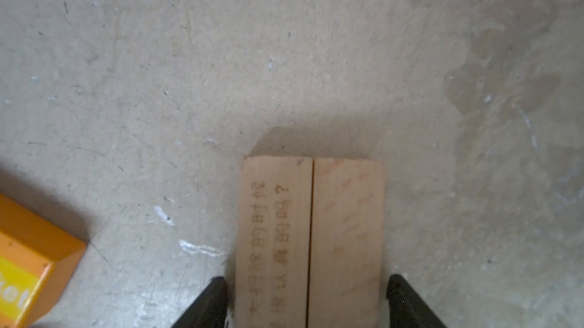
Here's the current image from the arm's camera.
1. Which edge of the image, right or left, is the orange block at (18, 257) closer to than the gripper is?
left
2. If the hand sits mid-frame, which side of it, left or right, has less room to spare because of the orange block at (18, 257)?
left
